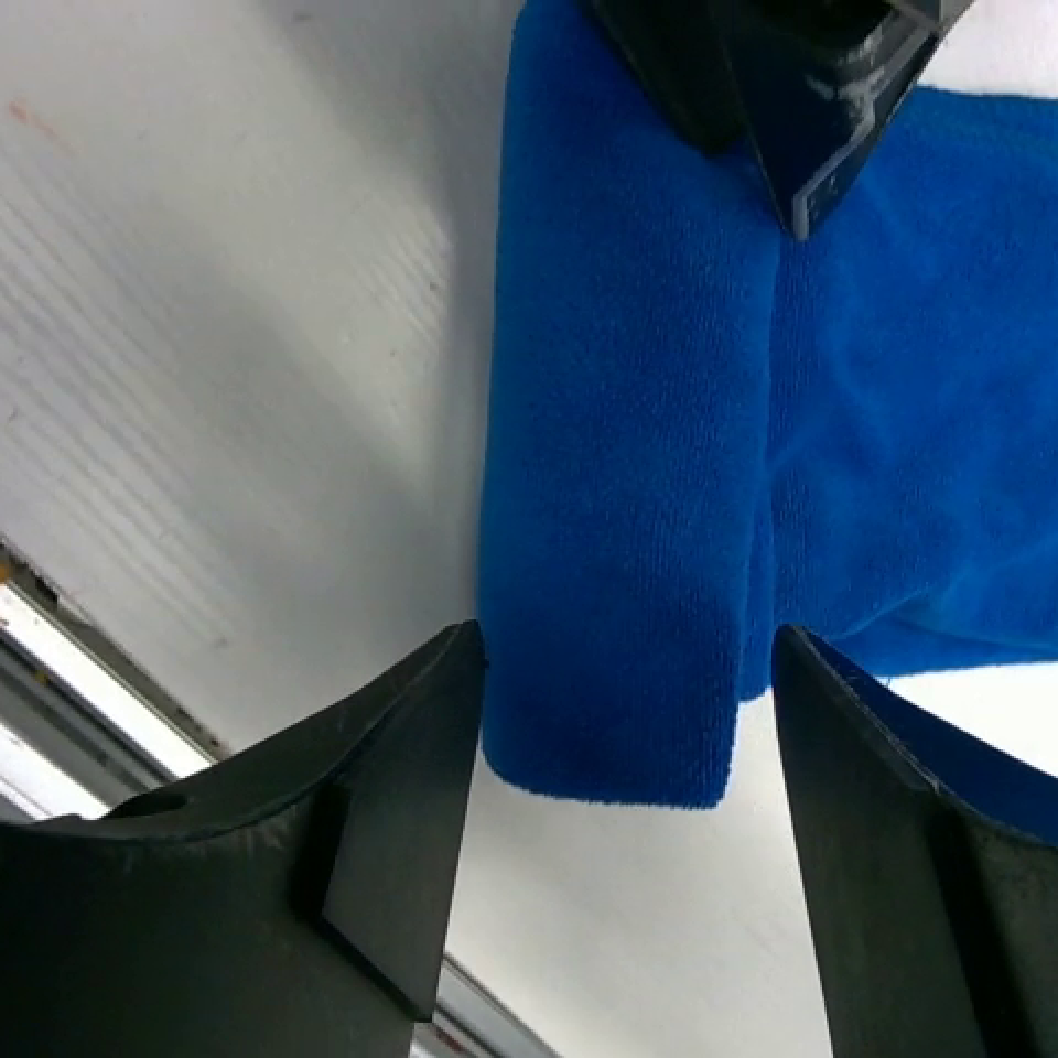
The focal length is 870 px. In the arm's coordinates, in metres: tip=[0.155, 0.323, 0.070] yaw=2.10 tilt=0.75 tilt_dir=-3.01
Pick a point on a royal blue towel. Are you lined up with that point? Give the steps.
Royal blue towel: pixel (889, 435)
Where the gripper would land if lowered vertically: (598, 622)
Gap right in the picture ≈ 0.081 m
Gap up in the picture ≈ 0.031 m
Picture right, in the arm's axes = (cos(yaw), sin(yaw)) = (cos(2.10), sin(2.10)) = (-0.505, 0.863)
Picture up, in the arm's axes = (-sin(yaw), cos(yaw)) = (-0.863, -0.505)
Move = gap right × picture right + gap up × picture up = 0.081 × (-0.505, 0.863) + 0.031 × (-0.863, -0.505) = (-0.068, 0.054) m
Goal = tip + move = (0.155, 0.323) + (-0.068, 0.054) = (0.087, 0.377) m
Distance to move = √((-0.068)² + 0.054²) = 0.087 m
Lined up (within 0.02 m)? 0.087 ≥ 0.02, so no
